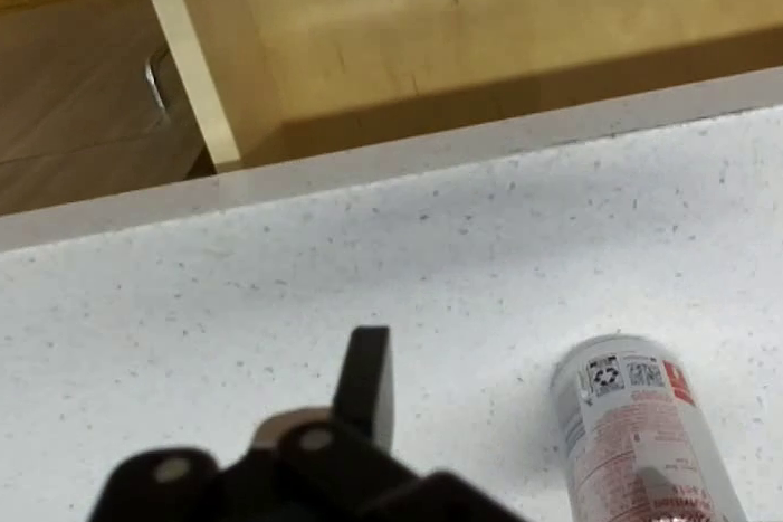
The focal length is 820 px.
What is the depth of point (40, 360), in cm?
33.1
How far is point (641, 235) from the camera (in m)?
0.309
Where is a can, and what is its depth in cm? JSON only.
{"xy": [647, 478], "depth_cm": 26.5}
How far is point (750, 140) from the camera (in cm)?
29.0
